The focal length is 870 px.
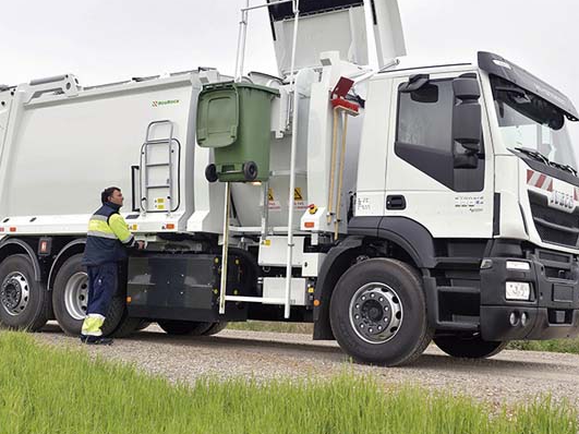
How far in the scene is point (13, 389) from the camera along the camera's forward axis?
509 cm

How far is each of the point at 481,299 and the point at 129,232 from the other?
4083mm

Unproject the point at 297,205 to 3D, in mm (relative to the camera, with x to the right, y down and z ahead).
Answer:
(79, -120, 9071)

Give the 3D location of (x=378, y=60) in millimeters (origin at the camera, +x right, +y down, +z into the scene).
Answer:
(998, -1749, 9716)

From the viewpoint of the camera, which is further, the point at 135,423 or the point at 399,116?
the point at 399,116

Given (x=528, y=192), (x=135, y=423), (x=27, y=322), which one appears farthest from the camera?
(x=27, y=322)

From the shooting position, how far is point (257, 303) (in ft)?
31.6

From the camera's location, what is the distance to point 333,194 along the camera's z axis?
882cm

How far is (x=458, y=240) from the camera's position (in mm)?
8123

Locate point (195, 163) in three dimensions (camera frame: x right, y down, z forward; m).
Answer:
(-1.07, -0.62, 9.91)

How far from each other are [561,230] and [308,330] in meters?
6.87

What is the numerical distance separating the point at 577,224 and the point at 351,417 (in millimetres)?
5121

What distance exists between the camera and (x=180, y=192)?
9934 millimetres

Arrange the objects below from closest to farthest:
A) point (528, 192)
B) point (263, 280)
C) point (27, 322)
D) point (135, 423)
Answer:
point (135, 423) < point (528, 192) < point (263, 280) < point (27, 322)

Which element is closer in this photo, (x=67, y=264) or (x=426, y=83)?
(x=426, y=83)

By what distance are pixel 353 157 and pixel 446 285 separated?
1796 millimetres

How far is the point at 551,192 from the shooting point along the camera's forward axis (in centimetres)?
827

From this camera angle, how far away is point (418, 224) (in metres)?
8.18

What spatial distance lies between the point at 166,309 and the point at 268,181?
1949 millimetres

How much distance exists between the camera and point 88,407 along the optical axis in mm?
4721

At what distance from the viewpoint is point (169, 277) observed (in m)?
9.91

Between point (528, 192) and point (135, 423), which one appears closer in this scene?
point (135, 423)

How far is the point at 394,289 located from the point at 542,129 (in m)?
2.26
